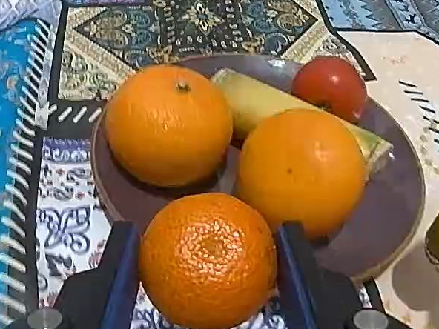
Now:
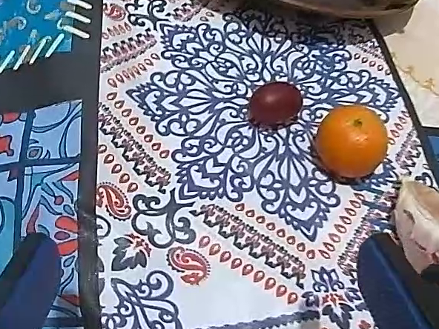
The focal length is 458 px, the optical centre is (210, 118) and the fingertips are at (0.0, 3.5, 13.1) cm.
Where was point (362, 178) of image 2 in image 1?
out of view
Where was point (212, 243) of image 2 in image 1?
out of view
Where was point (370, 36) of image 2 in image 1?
[359, 286]
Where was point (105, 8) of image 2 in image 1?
[42, 301]
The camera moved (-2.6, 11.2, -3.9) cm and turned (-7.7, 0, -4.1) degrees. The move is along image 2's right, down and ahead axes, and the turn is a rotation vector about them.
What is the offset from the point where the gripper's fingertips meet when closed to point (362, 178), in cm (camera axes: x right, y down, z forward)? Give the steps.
Same point in image 1: out of view, so can't triangulate
Depth ≈ 21.0 cm
Right of the camera ≈ 7.3 cm
Down from the camera ≈ 2.9 cm
Offset = (right, down, depth) - fingertips = (7.3, 2.9, 21.0) - (0.0, 3.5, 13.1) = (7.3, -0.6, 7.9) cm
Between the fingers? no
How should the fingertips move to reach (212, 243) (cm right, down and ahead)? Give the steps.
Same point in image 1: out of view, so can't triangulate
Depth ≈ 17.8 cm
Right of the camera = (x - centre x) × depth / focal length = (212 - 210) × 17.8 / 458 = 0.1 cm
Down from the camera = (y - centre y) × depth / focal length = (243 - 118) × 17.8 / 458 = 4.9 cm
Offset = (right, down, depth) - fingertips = (0.1, 4.9, 17.8) - (0.0, 3.5, 13.1) = (0.1, 1.4, 4.7) cm
Between the fingers? no
